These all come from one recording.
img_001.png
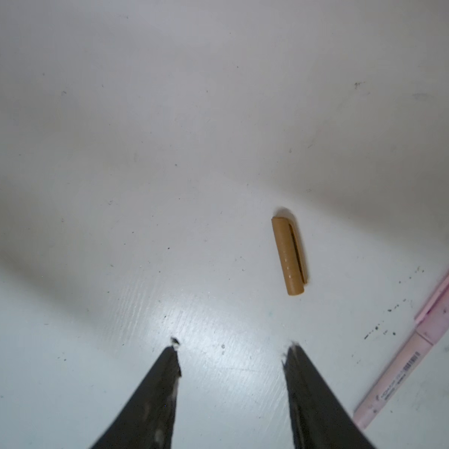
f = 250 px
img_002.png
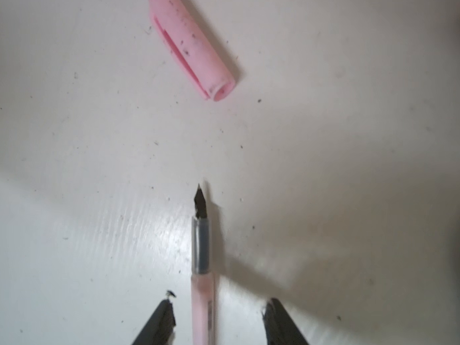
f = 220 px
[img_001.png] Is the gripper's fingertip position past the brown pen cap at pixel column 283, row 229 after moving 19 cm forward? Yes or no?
Yes.

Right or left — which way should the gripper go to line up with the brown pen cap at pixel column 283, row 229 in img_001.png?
Right.

